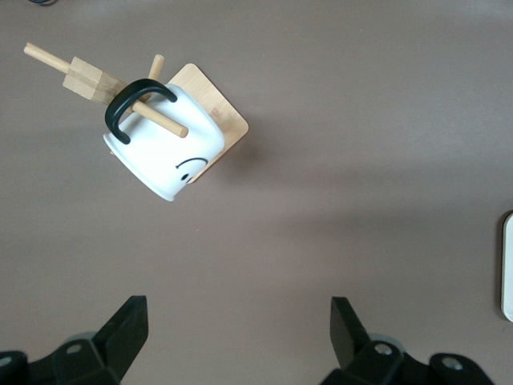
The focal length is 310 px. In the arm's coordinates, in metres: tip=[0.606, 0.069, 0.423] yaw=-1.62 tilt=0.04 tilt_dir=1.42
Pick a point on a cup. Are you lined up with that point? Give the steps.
Cup: pixel (164, 144)
Going straight down, the gripper lands at: (263, 209)
Error right in the image ≈ -0.080 m
Error up in the image ≈ 0.100 m
Image right, in the arm's axes = (cos(yaw), sin(yaw)) = (cos(-1.62), sin(-1.62)) = (-0.049, -0.999)
Image up, in the arm's axes = (-sin(yaw), cos(yaw)) = (0.999, -0.049)
Move = error right · image right + error up · image up = -0.080 · (-0.049, -0.999) + 0.100 · (0.999, -0.049) = (0.104, 0.075) m
New position = tip + move = (0.606, 0.069) + (0.104, 0.075) = (0.710, 0.144) m
Length of the move = √(0.104² + 0.075²) = 0.128 m
Lined up (within 0.02 m)? 0.128 ≥ 0.02, so no
